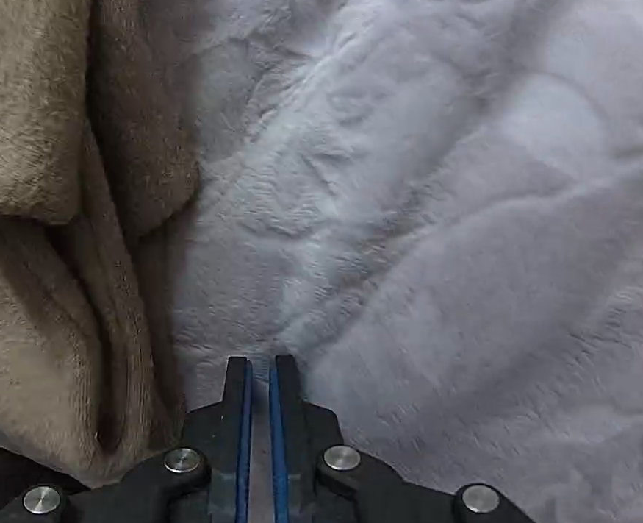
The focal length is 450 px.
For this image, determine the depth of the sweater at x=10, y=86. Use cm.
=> 8.6 centimetres
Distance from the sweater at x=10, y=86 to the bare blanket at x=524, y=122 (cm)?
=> 12.4 centimetres
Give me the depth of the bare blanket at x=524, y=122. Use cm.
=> 9.4 centimetres
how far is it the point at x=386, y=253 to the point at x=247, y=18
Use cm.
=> 7.1 centimetres
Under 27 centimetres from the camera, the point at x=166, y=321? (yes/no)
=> yes
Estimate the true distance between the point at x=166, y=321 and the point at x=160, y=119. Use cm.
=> 6.0 centimetres
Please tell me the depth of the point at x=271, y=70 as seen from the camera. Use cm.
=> 10.9 centimetres
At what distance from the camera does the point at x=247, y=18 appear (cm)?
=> 10.6 centimetres
